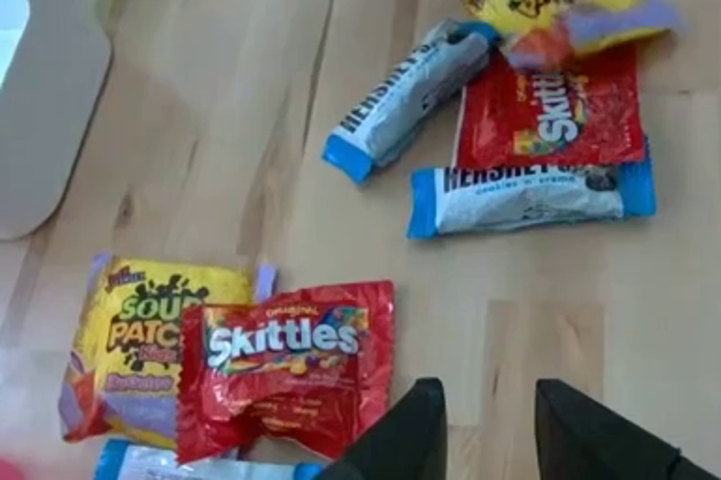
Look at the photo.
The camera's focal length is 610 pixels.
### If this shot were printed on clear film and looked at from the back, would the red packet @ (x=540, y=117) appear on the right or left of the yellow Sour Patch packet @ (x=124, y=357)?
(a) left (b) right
(a) left

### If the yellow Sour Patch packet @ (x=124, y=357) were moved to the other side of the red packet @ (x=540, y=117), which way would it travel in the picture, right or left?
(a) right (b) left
(a) right

